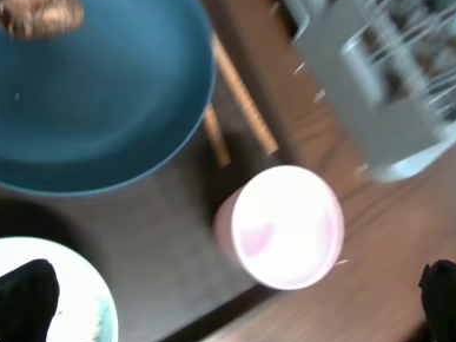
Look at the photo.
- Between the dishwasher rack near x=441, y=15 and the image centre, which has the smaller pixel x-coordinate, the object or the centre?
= the centre
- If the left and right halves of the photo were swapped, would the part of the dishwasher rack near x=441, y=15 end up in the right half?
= no
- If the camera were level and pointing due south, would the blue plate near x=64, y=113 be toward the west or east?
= east
